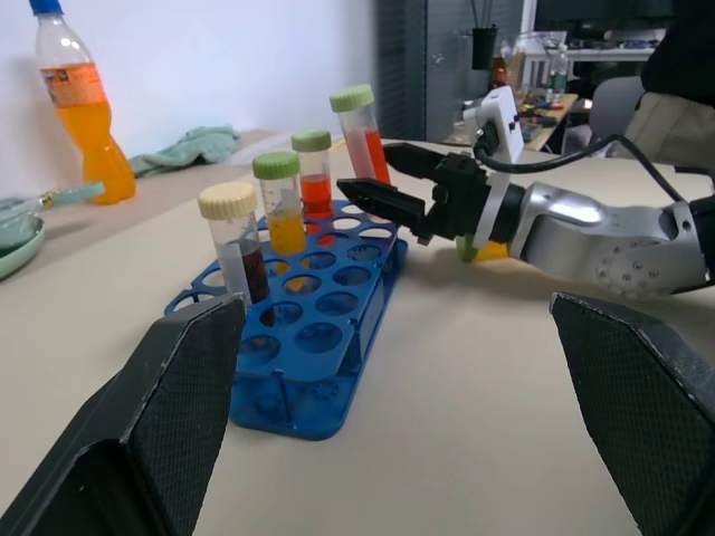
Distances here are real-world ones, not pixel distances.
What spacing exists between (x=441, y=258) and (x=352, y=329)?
0.191 m

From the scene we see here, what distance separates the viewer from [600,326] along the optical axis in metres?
0.083

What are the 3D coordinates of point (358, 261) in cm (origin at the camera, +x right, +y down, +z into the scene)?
(-0.2, -0.7, 33.0)

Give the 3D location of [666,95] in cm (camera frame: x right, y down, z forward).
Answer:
(63.0, -36.3, 89.3)

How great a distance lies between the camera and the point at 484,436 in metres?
0.242

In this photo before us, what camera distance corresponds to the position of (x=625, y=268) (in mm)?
312

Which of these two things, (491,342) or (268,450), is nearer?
(268,450)

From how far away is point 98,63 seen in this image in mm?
655

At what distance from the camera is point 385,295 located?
1.179ft

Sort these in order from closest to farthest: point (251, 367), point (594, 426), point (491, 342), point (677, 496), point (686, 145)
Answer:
1. point (677, 496)
2. point (594, 426)
3. point (251, 367)
4. point (491, 342)
5. point (686, 145)

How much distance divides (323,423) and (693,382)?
212 mm

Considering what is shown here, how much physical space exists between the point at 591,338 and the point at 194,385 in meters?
0.075

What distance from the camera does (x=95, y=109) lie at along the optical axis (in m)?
0.579

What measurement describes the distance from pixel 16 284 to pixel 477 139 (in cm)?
46.8

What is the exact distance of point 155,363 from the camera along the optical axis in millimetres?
66

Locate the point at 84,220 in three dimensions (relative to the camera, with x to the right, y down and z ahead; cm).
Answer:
(-36.9, -6.7, 57.5)

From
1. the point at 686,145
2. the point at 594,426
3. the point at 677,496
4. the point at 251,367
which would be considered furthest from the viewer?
the point at 686,145

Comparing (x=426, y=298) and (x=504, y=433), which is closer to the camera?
(x=504, y=433)

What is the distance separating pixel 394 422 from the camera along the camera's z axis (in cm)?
25.5

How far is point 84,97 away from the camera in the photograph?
1.852 feet

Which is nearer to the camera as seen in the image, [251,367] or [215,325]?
[215,325]

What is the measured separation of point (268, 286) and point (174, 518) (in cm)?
24.0

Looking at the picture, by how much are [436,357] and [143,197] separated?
0.531m
